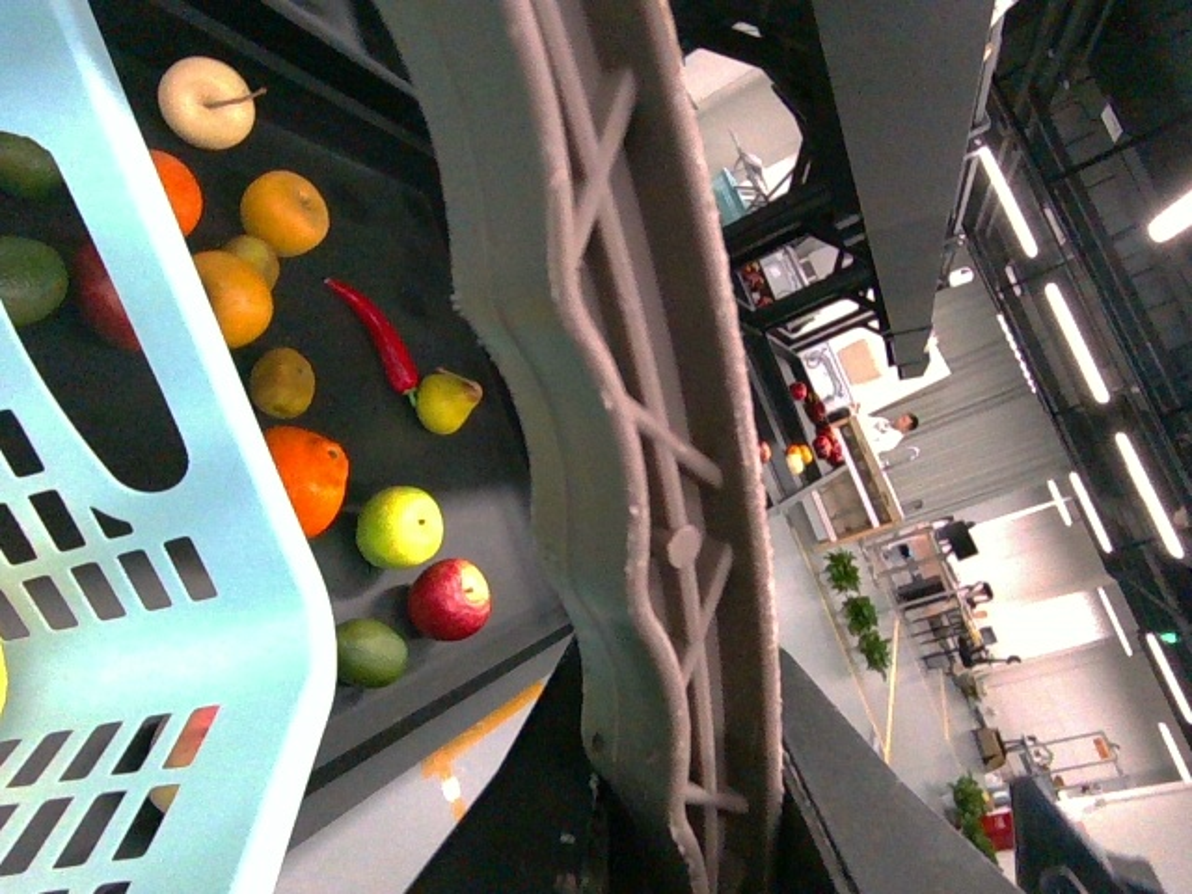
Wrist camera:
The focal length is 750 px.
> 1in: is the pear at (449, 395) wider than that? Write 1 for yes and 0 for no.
1
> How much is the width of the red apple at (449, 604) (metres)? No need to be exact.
approx. 0.08m
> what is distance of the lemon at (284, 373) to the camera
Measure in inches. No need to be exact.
approx. 26in
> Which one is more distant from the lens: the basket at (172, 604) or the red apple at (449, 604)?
the red apple
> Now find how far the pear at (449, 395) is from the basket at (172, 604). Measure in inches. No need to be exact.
approx. 25in
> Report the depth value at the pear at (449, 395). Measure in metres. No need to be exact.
approx. 0.87m
